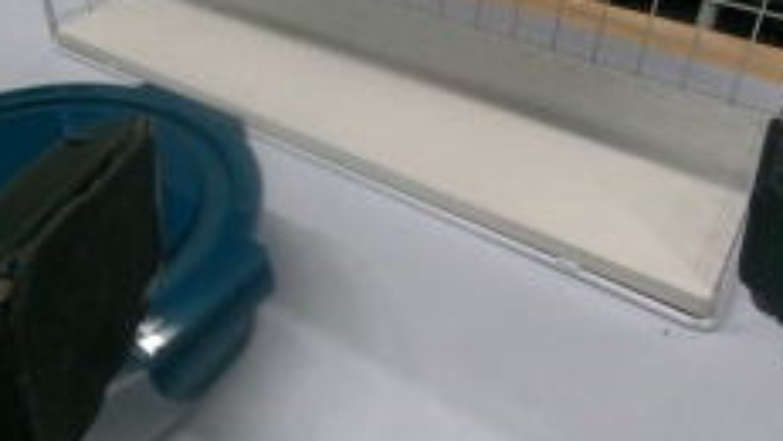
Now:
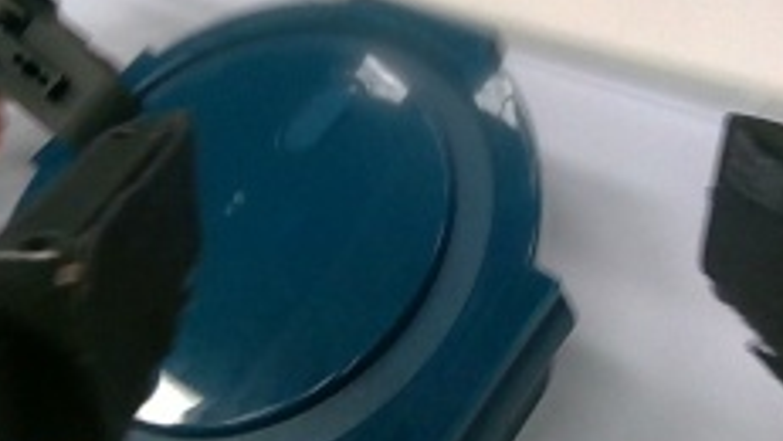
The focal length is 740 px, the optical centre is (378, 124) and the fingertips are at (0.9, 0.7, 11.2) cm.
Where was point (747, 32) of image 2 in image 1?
[570, 199]
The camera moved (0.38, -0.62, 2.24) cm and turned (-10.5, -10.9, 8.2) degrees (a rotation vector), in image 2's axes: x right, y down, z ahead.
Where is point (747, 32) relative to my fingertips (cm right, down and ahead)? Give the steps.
Match in image 1: (570, 199)
Lens distortion: small, but the shift is too small to rely on once the turn is undone
Estimated depth ≈ 27.8 cm
Right of the camera = (x − centre x) × depth ÷ focal length = (747 − 378) × 27.8 ÷ 740 = 13.9 cm
Down from the camera = (y − centre y) × depth ÷ focal length = (32 − 124) × 27.8 ÷ 740 = -3.5 cm
Offset = (right, down, depth) − fingertips = (13.9, -3.5, 27.8) − (0.9, 0.7, 11.2) = (13.0, -4.2, 16.6) cm
Between the fingers? no
